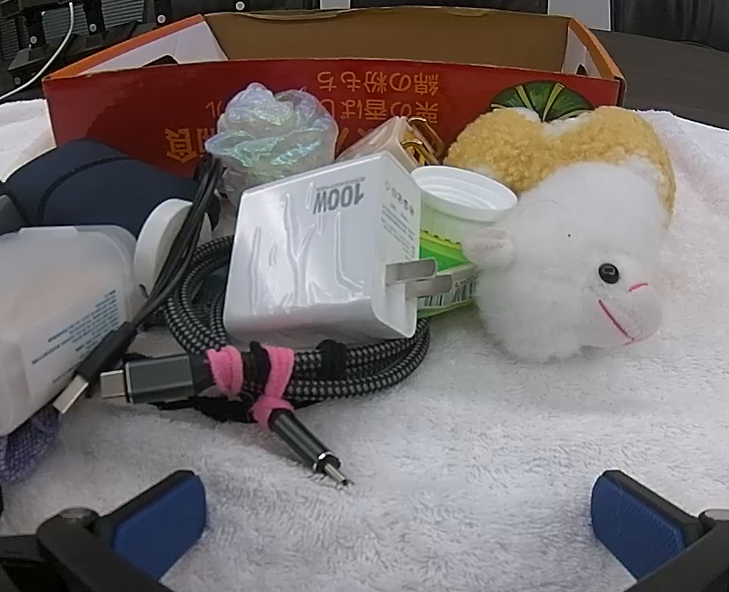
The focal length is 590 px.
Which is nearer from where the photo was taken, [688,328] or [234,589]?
[234,589]

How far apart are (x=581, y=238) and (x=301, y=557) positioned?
0.394 feet

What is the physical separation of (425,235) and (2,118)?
0.50 m

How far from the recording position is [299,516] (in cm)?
14.5

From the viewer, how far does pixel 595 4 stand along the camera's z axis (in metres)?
2.48

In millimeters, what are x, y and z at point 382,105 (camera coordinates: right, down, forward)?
(8, -94, 282)

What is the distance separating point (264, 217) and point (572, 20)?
35.7 cm

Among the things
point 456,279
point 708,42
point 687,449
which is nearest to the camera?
point 687,449

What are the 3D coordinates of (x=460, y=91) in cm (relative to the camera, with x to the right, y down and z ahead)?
(4.5, -9.9, 27.0)

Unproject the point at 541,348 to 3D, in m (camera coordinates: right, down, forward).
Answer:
(0.056, 0.016, 0.181)

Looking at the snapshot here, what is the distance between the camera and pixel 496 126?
24.1cm

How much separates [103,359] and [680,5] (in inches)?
66.41

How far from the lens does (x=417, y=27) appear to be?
0.46 meters

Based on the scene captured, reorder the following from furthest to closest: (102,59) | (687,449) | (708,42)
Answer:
(708,42) → (102,59) → (687,449)

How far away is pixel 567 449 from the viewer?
15.9cm

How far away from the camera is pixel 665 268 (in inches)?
9.39

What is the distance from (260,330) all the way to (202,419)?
3.3 cm

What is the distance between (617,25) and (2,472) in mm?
1651

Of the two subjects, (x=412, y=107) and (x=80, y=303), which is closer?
(x=80, y=303)

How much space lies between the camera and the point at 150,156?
325mm

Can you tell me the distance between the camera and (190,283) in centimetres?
19.5

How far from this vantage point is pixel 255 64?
28.2 cm
